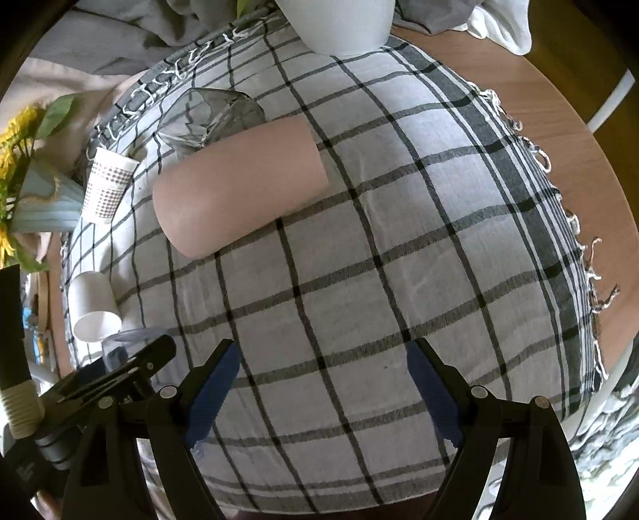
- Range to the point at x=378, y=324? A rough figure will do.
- The point at x=378, y=324 sits about 16 centimeters away.
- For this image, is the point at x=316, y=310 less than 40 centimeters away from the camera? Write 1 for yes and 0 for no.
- 1
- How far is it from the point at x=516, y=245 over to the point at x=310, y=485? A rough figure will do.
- They're about 25 centimeters apart.
